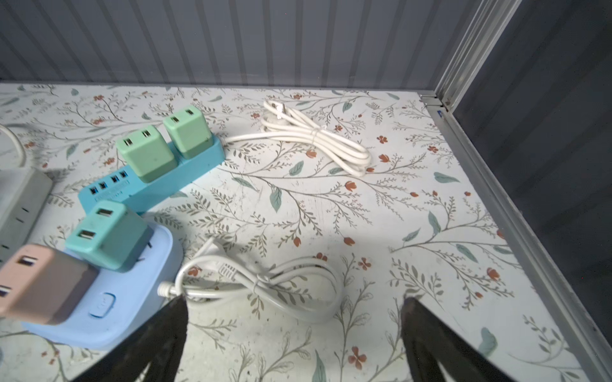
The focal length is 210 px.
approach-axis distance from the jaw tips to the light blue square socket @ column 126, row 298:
5.9 centimetres
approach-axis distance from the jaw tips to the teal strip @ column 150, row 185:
16.0 centimetres
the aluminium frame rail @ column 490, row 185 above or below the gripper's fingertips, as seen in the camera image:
Above
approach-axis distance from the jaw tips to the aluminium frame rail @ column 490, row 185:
21.4 centimetres
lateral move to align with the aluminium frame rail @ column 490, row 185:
Right by 28.8 centimetres
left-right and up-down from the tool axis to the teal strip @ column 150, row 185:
Left by 16.1 centimetres; down by 2.2 centimetres
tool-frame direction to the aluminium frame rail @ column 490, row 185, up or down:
Down
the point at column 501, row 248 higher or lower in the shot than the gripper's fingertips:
Higher
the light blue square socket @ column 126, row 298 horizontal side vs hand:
Left
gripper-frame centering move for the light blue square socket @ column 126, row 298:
Left by 13.7 centimetres; down by 7.0 centimetres
